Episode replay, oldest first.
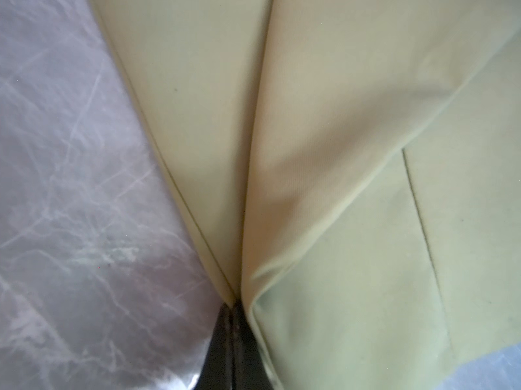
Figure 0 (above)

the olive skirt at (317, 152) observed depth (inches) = 3.7
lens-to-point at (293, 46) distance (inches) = 3.5
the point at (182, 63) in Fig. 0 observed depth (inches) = 3.2
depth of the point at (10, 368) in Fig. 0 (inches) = 2.7
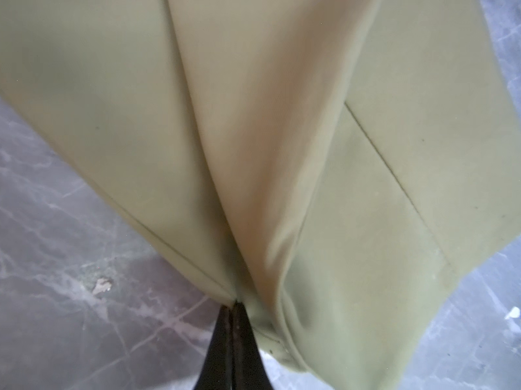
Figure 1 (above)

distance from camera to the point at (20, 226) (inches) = 2.9
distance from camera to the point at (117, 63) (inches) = 2.9
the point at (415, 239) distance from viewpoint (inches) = 4.5
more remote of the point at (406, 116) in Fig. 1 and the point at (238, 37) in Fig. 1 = point at (406, 116) in Fig. 1
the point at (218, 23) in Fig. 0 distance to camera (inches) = 3.3
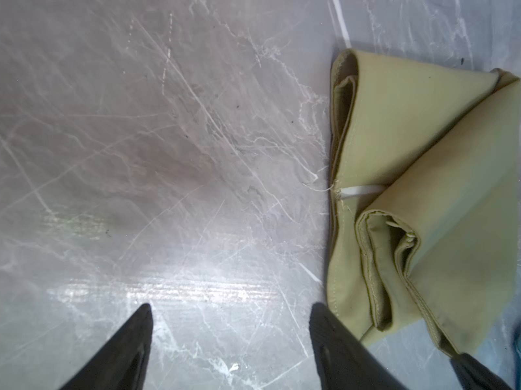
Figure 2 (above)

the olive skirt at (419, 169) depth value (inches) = 8.1
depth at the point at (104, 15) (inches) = 3.9
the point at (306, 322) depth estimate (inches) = 7.7
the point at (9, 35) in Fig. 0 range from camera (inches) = 2.5
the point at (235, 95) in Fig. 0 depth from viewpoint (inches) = 3.4
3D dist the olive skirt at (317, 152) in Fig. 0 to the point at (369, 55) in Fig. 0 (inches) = 1.8
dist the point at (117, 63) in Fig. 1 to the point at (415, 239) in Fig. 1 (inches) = 5.7
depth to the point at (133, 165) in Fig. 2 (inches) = 4.6
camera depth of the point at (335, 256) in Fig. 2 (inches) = 7.6
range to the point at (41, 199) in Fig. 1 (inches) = 3.0
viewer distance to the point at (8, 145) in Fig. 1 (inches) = 2.9
